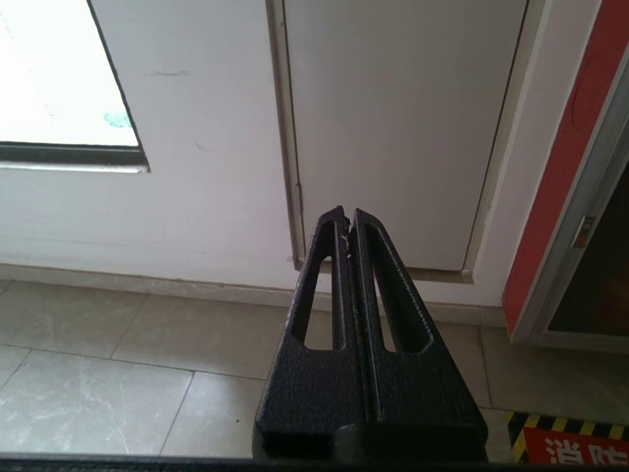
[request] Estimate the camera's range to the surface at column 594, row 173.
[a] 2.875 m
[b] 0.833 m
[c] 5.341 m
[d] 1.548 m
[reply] [b] 0.833 m
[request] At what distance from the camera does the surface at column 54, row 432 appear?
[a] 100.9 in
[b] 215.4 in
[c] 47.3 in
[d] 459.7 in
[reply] [c] 47.3 in
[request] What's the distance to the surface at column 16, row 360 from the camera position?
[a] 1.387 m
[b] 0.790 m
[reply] [a] 1.387 m
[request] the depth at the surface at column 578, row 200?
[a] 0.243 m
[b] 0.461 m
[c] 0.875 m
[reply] [c] 0.875 m
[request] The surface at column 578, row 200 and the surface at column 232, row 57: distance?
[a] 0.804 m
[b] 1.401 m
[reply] [a] 0.804 m
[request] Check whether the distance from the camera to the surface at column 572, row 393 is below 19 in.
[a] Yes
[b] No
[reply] [b] No
